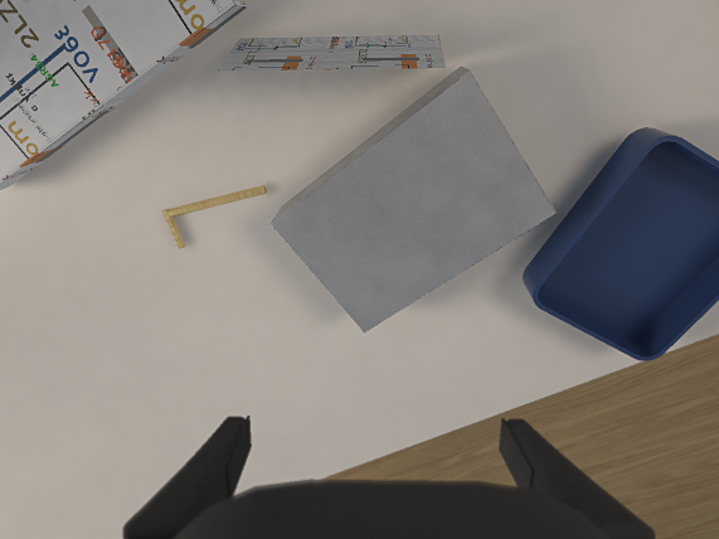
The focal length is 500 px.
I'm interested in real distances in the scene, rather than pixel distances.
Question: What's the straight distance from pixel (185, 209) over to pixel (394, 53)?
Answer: 6.7 in

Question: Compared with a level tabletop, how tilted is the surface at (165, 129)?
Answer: 0 deg

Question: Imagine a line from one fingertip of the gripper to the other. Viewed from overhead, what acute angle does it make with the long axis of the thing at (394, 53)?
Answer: 1 deg

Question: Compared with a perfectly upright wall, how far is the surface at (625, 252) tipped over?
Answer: 90 deg

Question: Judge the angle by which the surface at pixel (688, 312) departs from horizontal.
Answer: 89 deg

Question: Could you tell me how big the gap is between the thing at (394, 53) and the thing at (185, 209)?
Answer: 2.8 in

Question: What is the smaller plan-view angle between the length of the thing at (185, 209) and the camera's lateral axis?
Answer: 14 deg

